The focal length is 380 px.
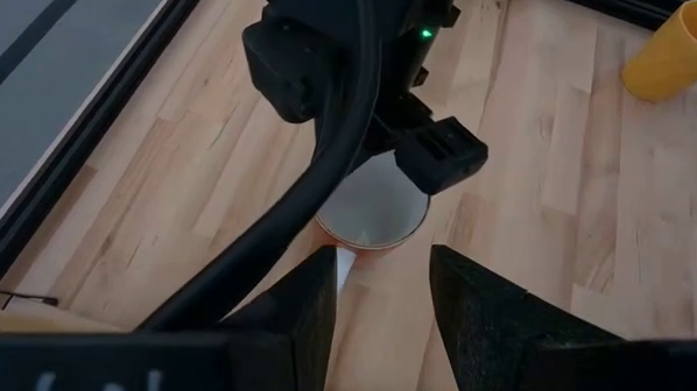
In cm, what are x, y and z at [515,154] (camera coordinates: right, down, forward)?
(20.3, -5.0, 45.4)

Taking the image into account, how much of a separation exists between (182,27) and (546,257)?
51.0 cm

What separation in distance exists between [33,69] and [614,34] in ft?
5.907

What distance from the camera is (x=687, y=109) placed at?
20.31 inches

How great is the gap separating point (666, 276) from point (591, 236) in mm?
93

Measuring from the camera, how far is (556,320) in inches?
2.47

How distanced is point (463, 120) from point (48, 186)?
0.448 metres

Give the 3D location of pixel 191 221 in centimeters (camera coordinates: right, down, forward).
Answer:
(-15.7, 2.6, 38.0)

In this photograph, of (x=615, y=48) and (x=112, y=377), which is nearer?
(x=112, y=377)

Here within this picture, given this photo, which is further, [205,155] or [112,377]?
[205,155]

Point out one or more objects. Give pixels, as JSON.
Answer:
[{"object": "mug", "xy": [372, 207]}]

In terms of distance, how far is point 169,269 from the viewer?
14.16 inches

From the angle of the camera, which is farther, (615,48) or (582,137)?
(615,48)

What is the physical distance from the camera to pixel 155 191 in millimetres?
388

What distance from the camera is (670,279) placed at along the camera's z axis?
41.3cm

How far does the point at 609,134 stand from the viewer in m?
0.483

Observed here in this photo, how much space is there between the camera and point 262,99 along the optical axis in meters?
0.444

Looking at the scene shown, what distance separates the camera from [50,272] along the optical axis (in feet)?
1.139
